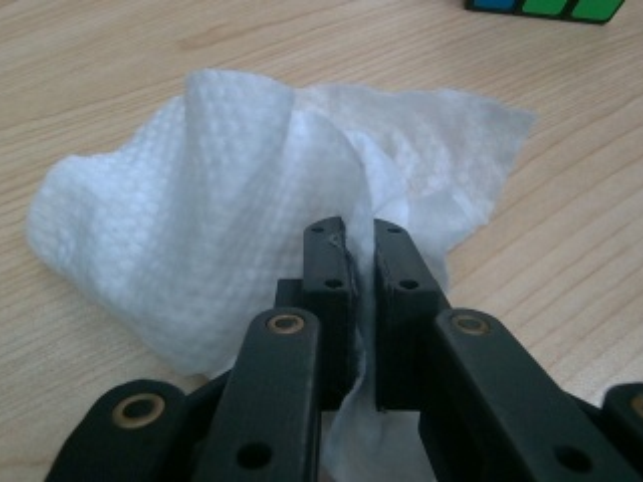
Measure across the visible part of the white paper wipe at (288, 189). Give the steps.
True size ≈ 12.7 cm
Opposite edges: (67, 278), (500, 106)
Apparent size = √((500 - 67)² + (278 - 106)²) = 466 px
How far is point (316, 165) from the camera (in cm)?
10.7
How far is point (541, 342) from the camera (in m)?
0.113
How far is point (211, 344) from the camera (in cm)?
9.2
